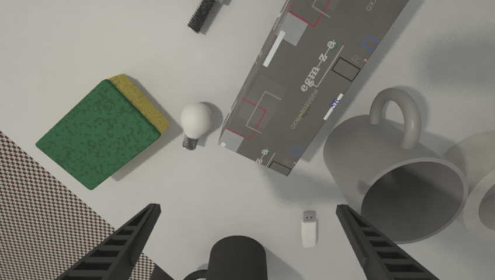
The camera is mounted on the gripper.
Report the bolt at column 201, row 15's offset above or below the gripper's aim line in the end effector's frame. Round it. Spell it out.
Up four inches

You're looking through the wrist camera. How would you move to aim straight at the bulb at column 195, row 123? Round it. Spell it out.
Left two inches, then up one inch

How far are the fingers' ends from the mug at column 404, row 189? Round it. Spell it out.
Seven inches

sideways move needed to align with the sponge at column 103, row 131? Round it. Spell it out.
Left five inches

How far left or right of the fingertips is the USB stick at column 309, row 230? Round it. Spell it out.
Right three inches

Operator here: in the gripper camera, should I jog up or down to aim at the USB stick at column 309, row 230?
Down

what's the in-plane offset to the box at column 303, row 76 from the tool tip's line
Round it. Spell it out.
Right two inches, then up two inches

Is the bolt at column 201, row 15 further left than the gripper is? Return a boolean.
True

